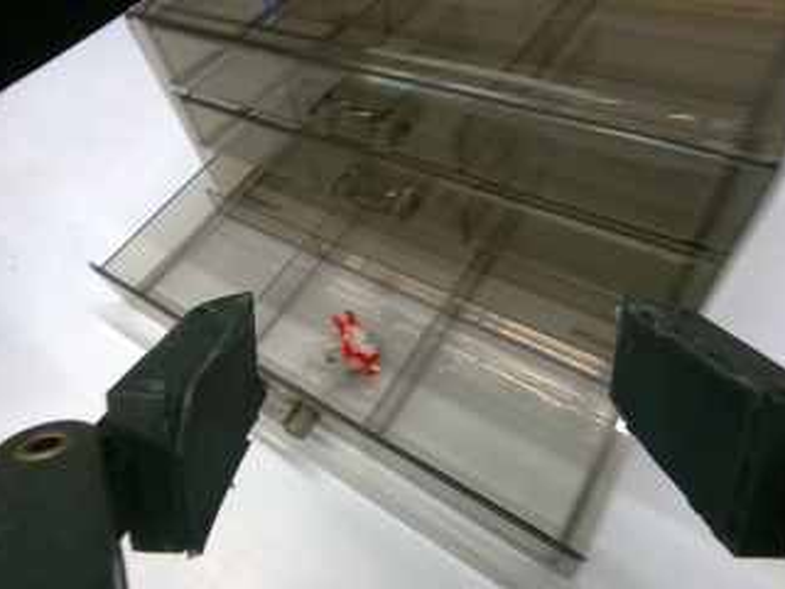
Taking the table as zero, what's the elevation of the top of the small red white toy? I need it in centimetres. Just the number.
2.2
